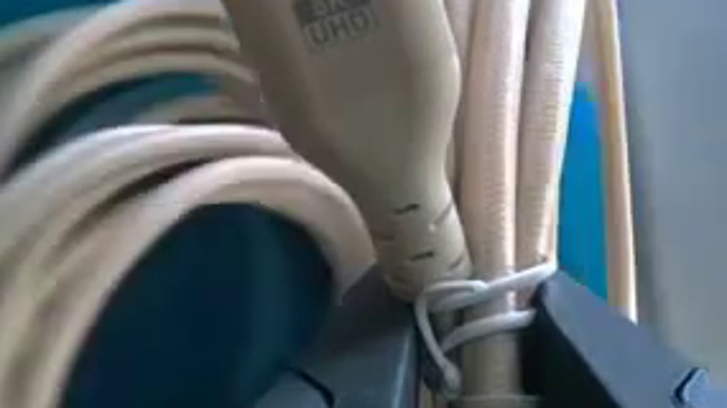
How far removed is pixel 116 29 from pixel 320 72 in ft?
0.403

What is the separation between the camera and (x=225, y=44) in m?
0.209

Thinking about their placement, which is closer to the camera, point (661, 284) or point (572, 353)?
point (572, 353)

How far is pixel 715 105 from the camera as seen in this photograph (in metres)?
2.101

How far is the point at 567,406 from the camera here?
0.260ft

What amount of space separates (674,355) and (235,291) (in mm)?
197

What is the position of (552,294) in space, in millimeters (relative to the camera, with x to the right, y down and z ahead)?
(21, 10, 92)

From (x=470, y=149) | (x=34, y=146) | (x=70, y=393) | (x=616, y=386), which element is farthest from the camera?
(x=70, y=393)

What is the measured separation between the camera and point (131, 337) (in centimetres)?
23.5

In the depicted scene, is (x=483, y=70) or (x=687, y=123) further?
(x=687, y=123)

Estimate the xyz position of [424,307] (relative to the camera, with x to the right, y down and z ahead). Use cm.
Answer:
(0.6, 1.1, 8.7)

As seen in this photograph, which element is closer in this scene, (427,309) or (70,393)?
(427,309)

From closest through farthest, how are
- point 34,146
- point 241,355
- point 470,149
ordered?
point 470,149 < point 34,146 < point 241,355

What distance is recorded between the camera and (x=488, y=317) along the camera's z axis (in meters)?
0.087

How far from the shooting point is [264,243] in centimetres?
27.0

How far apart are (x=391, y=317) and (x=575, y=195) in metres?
0.205

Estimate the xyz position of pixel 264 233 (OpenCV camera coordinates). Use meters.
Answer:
(-0.032, 0.009, 0.271)

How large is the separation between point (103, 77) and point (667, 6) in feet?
6.877

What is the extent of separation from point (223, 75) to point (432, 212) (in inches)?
5.60

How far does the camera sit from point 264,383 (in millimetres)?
262

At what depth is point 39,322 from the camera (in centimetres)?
16.3

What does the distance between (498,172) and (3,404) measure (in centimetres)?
11.4

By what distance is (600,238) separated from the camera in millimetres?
278
